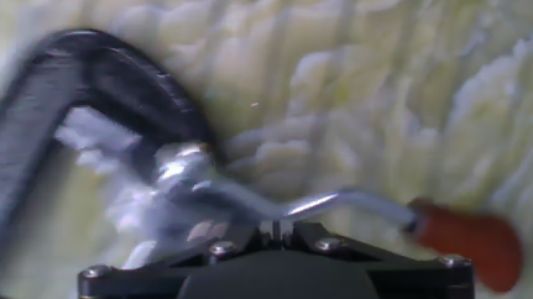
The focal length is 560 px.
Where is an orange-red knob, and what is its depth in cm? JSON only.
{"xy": [469, 239], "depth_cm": 39.7}
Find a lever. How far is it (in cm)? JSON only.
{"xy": [380, 206], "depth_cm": 39.7}
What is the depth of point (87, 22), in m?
0.405
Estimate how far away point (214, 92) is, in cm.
41.1
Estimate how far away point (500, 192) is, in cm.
42.4
